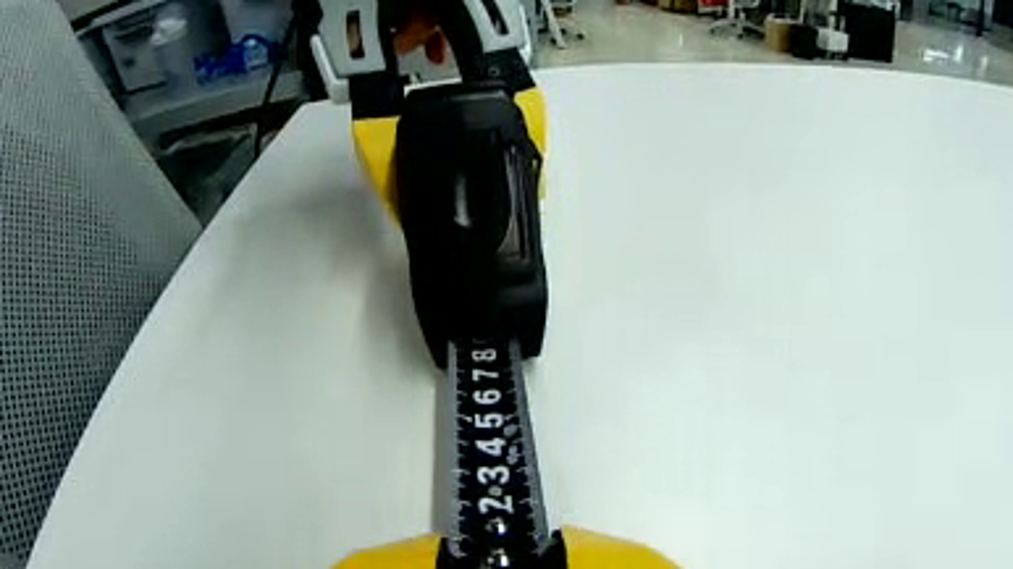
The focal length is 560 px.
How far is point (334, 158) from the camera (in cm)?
38.6
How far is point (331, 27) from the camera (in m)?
0.22
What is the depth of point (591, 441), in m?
0.16
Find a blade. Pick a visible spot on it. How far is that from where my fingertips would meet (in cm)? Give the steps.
Where the fingertips would meet: at (521, 523), depth: about 12.5 cm
Blade: at (499, 530), depth: about 11.6 cm
Ahead = object depth - fingertip depth = 11.6 - 12.5 = -0.9 cm
Right of the fingertips: about -0.5 cm
Down from the fingertips: about -0.2 cm
Distance = sqrt(ahead^2 + right^2 + down^2) = sqrt((-0.9)^2 + (-0.5)^2 + (-0.2)^2) = 1.0 cm
